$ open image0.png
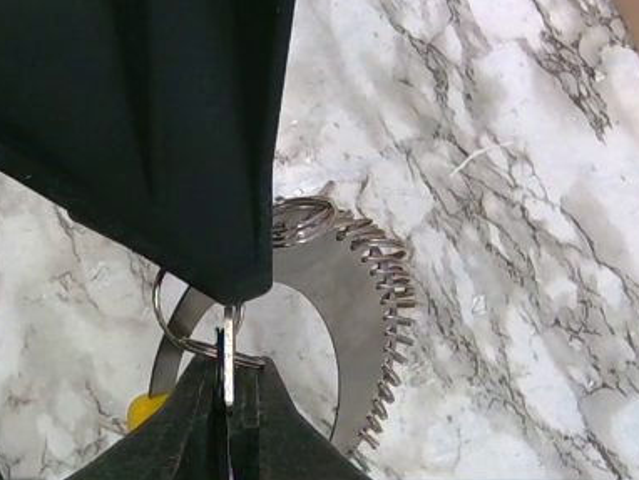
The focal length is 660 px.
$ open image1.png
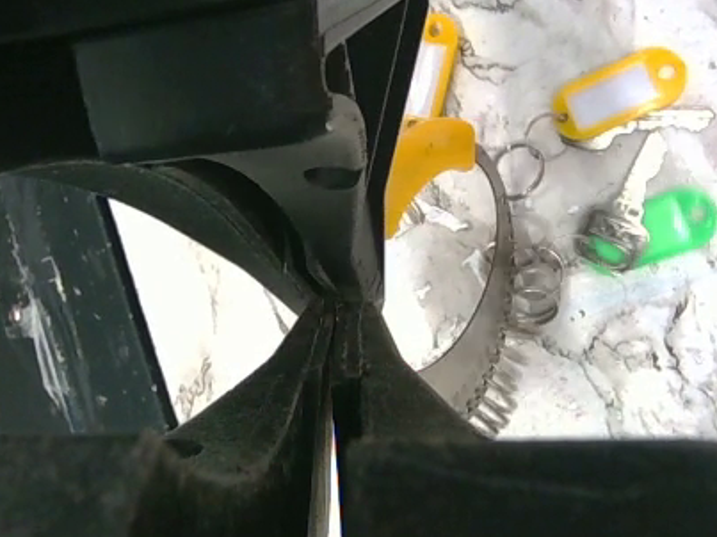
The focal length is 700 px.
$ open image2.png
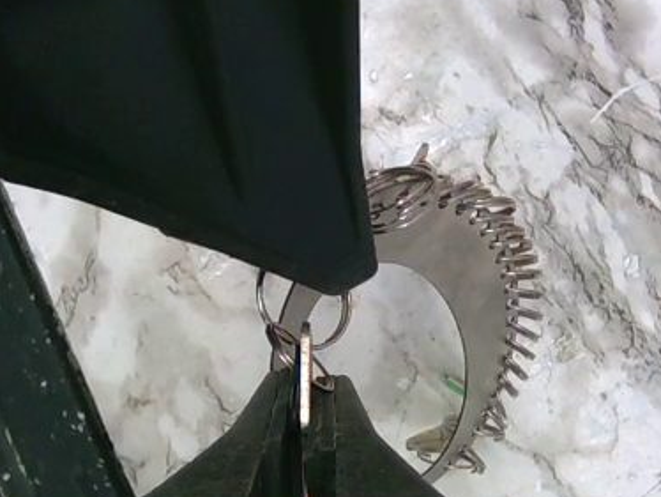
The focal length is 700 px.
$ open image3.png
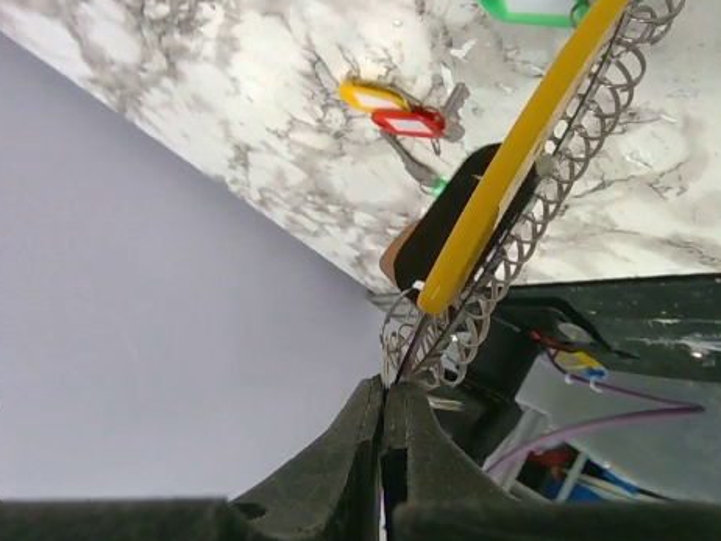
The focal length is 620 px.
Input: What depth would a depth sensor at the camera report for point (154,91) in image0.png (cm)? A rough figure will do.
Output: 11 centimeters
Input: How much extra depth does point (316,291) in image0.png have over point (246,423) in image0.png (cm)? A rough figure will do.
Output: 8 centimeters
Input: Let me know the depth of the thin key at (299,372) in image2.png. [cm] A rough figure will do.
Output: 13 centimeters
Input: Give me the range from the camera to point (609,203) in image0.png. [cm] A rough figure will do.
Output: 38 centimeters
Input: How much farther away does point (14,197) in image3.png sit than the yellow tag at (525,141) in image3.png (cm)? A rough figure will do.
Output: 56 centimeters
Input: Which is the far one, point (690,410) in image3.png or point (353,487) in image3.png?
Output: Point (690,410) in image3.png
